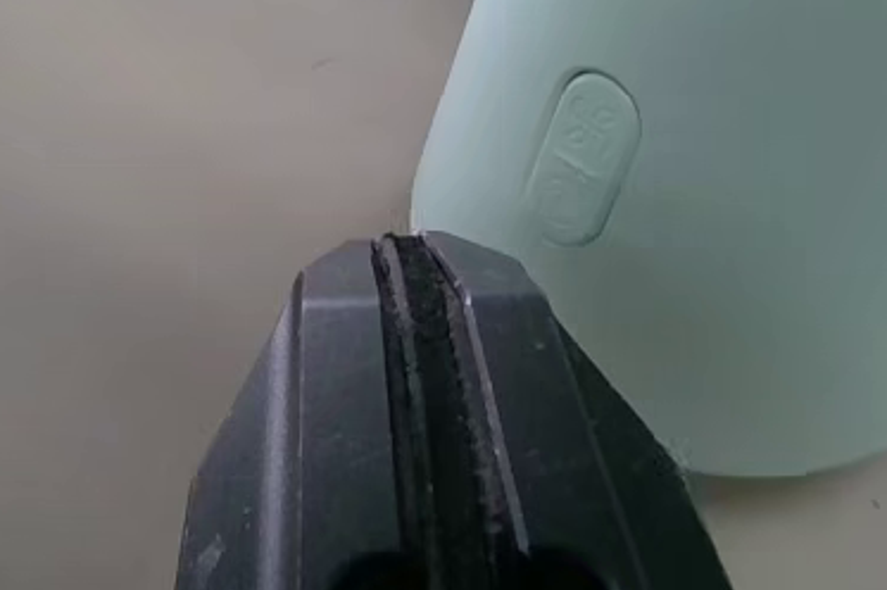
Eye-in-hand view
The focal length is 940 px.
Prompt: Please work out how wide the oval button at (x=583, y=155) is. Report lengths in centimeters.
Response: About 1.1 centimeters.

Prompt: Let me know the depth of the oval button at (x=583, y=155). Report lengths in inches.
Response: The camera is 4.2 inches from the oval button at (x=583, y=155).

